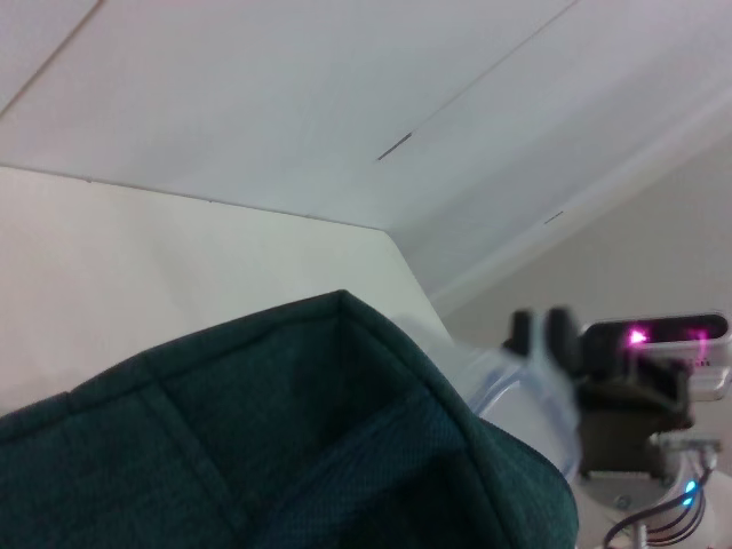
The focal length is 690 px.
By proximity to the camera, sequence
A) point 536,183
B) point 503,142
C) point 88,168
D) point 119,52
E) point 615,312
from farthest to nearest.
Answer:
point 615,312 → point 536,183 → point 503,142 → point 88,168 → point 119,52

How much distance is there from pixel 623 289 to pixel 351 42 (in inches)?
46.55

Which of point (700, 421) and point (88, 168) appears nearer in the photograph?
point (88, 168)

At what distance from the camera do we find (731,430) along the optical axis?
152.5cm

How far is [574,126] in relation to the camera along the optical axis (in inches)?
34.92

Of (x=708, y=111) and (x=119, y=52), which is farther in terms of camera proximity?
(x=708, y=111)

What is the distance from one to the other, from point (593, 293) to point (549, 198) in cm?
44.2

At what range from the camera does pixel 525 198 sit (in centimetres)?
109.6

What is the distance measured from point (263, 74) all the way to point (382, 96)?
13.5 centimetres

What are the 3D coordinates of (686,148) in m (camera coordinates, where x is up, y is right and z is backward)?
(0.243, 0.614, -1.317)

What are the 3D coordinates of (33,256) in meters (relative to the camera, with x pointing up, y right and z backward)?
(0.013, -0.194, -0.420)

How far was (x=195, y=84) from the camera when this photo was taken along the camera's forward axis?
1.476ft

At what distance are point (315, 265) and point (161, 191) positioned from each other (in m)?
0.197

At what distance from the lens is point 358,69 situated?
523mm

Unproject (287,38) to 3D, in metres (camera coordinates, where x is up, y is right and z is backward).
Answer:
(0.154, -0.046, -0.450)

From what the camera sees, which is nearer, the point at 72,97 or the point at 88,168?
the point at 72,97

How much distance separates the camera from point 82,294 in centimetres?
43.6

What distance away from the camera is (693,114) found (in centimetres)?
111.4

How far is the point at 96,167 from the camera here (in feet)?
1.593

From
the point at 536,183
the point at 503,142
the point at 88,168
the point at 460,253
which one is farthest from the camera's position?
the point at 460,253

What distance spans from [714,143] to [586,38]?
87.5 cm

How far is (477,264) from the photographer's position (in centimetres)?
137.7

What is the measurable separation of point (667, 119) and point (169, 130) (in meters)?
0.840
